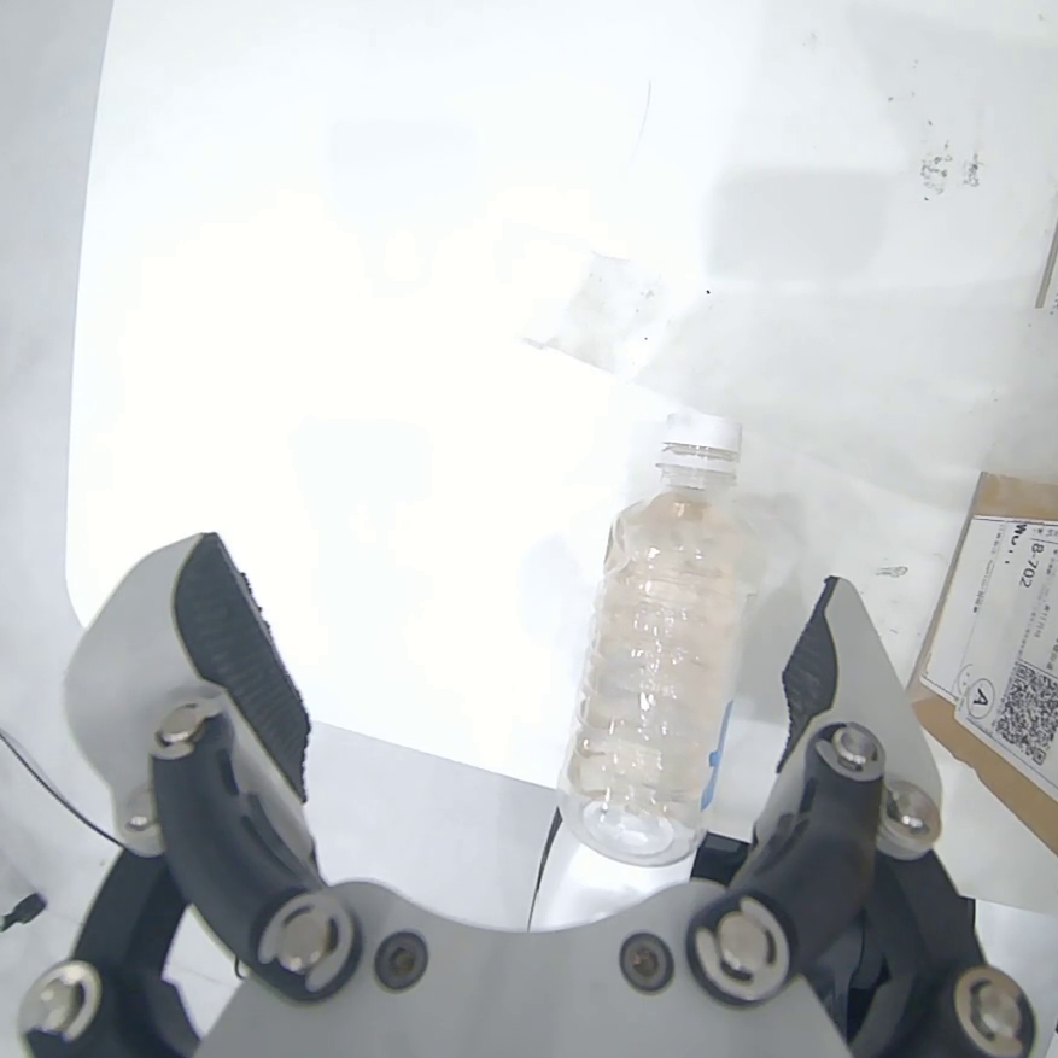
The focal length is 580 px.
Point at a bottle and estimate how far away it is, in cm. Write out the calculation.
Position in the image: (681, 560)
Opposite edges: (623, 860), (712, 417)
Size in the image = sqrt((712 - 623)**2 + (860 - 417)**2) = 452 px
True size ~ 17.9 cm
Depth = focal length * true size / size in the image = 580 * 17.9 / 452 = 23.0 cm
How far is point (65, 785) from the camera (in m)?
1.14
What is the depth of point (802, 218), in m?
0.23
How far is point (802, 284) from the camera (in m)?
0.24
